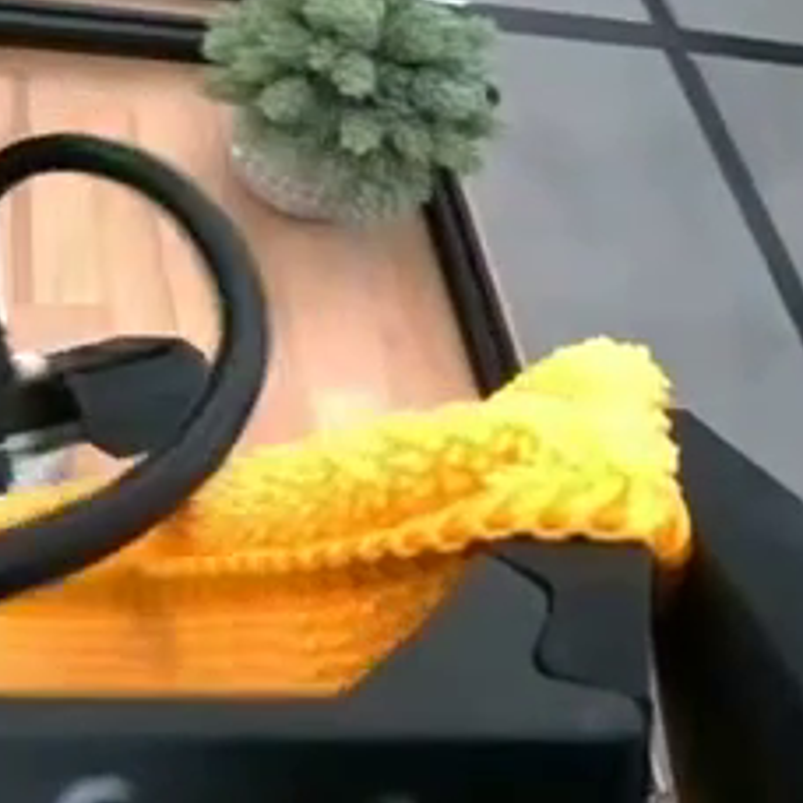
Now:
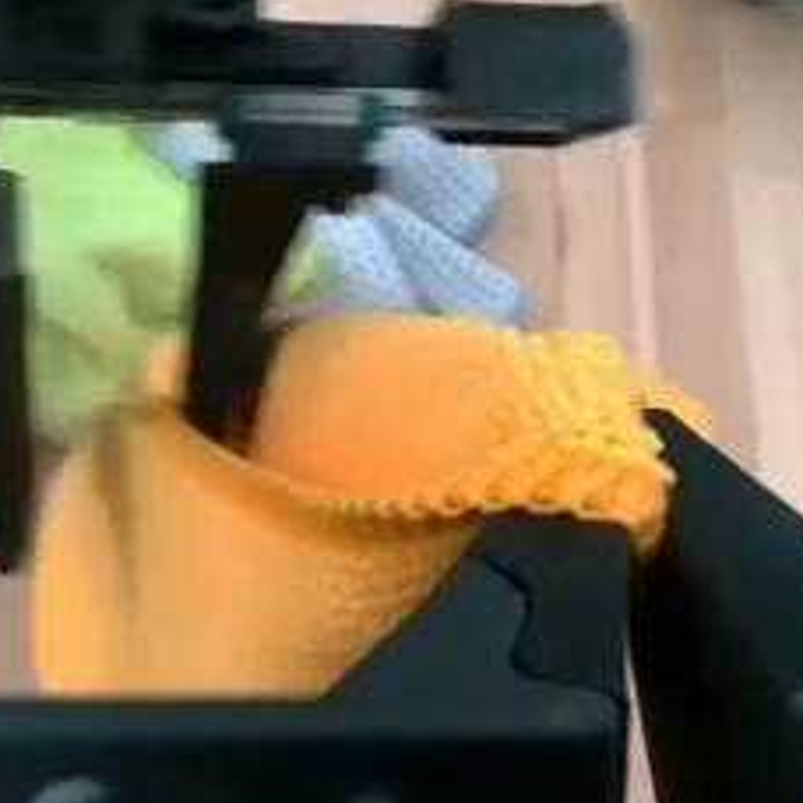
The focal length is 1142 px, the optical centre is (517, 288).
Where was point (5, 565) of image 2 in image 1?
moved
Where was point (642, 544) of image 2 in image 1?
on the gripper
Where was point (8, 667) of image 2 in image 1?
out of view
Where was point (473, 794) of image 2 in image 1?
on the gripper
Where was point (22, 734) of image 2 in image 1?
on the gripper
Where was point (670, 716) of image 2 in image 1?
on the gripper
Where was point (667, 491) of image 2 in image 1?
on the gripper
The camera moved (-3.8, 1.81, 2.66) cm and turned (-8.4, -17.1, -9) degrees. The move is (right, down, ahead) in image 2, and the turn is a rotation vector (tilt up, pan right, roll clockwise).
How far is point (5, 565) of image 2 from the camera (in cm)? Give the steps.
Same point in image 1: it moved, so can't triangulate
Depth ≈ 19.3 cm
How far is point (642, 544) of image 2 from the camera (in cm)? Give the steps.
Same point in image 1: it moves with the camera, so can't triangulate
Depth ≈ 8.4 cm
